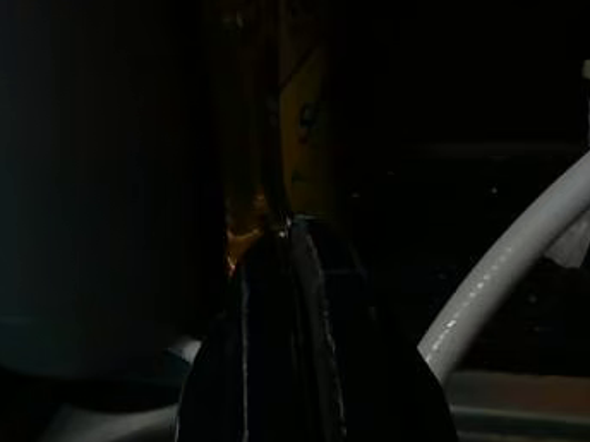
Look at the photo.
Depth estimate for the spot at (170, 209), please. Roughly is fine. Roughly 30 centimeters.
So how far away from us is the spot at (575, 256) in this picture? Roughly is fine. Roughly 32 centimeters.
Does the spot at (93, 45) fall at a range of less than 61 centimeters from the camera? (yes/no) Yes.
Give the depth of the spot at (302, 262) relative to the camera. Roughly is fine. Roughly 9 centimeters.
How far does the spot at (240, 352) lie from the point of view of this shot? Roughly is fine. Roughly 8 centimeters.
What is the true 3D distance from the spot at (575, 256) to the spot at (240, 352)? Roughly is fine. Roughly 27 centimeters.
